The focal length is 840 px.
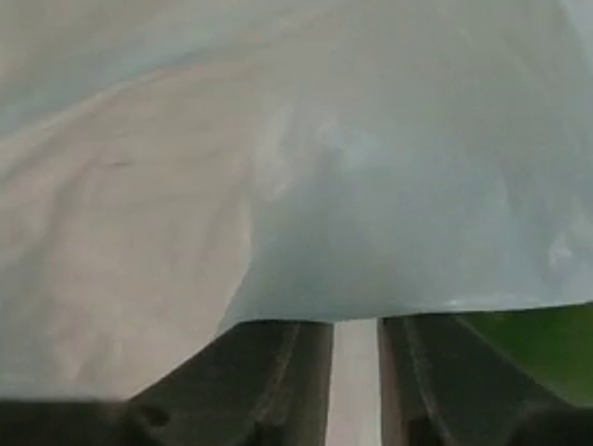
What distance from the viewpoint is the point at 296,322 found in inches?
4.20

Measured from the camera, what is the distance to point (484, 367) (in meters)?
0.091

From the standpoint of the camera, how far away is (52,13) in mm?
150

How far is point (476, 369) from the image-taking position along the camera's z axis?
90 millimetres
